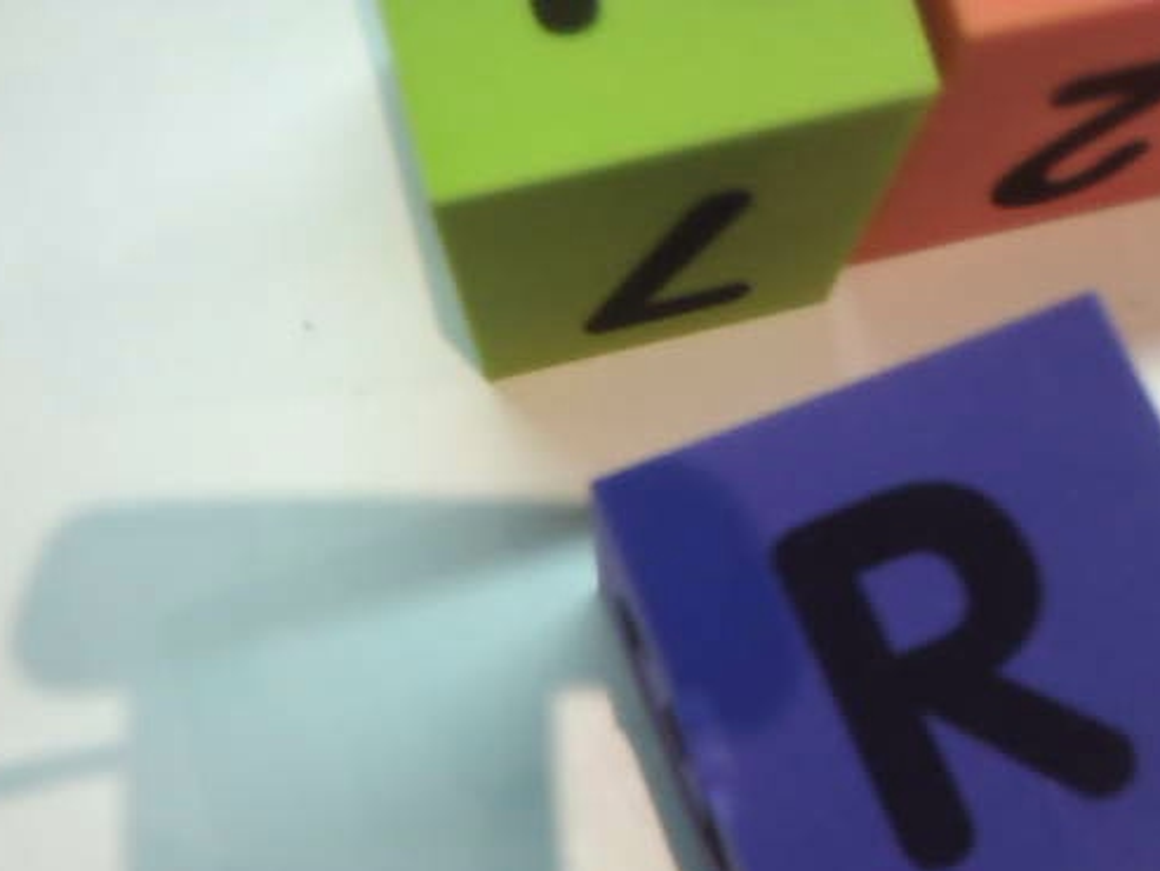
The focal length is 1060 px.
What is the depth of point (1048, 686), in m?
0.091
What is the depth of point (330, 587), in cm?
14.3
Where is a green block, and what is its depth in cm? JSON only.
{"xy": [662, 170], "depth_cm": 10.3}
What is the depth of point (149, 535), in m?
0.143
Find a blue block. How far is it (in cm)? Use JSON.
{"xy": [975, 700], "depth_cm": 9.1}
